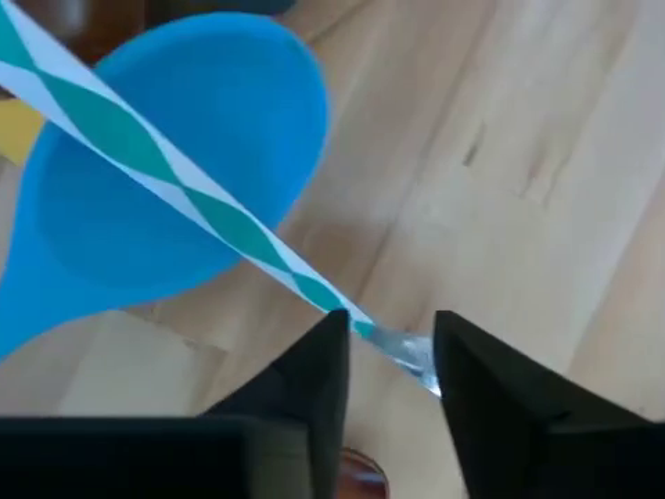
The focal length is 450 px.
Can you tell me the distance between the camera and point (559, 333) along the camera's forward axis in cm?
18.3

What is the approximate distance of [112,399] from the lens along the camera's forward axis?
0.514 feet

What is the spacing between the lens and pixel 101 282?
0.11 metres

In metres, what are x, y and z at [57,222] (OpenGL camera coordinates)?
(-0.061, 0.006, -0.102)

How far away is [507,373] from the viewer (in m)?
0.07

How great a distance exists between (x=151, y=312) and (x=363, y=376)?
8.0 cm

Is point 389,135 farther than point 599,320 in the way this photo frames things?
No

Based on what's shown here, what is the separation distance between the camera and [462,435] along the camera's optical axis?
82mm

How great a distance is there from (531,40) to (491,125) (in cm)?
3.5

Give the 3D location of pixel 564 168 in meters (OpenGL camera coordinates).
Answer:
(0.092, 0.032, -0.175)

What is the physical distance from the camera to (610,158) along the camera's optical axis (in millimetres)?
178

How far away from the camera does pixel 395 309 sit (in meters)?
0.17

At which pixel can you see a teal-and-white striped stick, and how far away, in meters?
(172,182), 0.096 meters

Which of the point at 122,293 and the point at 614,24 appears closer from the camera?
the point at 122,293

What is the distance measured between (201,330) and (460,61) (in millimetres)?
134

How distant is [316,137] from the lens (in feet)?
0.39

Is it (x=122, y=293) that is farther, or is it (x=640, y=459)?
(x=122, y=293)

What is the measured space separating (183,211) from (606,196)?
166 mm
